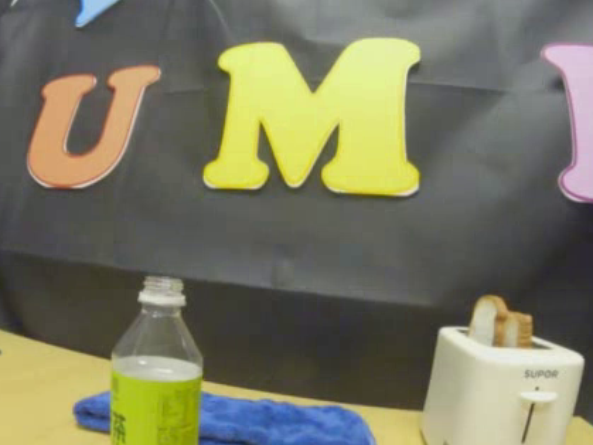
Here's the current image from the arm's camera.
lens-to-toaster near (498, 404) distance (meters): 0.359
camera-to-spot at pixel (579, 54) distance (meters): 0.606
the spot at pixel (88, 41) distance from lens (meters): 0.997
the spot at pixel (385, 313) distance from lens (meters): 0.648
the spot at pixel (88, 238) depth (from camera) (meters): 0.825
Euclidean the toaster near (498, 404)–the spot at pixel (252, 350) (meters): 0.437
